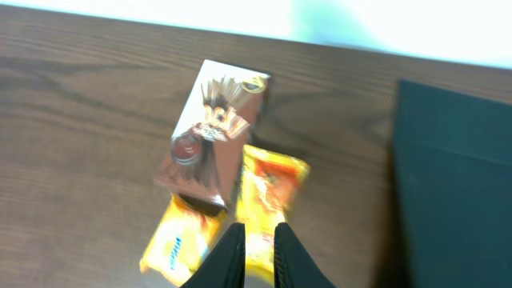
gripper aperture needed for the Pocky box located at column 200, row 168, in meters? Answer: 0.07 m
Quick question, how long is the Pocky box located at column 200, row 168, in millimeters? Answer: 147 mm
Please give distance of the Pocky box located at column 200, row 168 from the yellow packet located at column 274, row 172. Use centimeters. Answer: 7 cm
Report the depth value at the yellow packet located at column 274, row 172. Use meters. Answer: 0.26 m
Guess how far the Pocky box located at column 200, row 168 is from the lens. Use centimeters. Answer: 26 cm
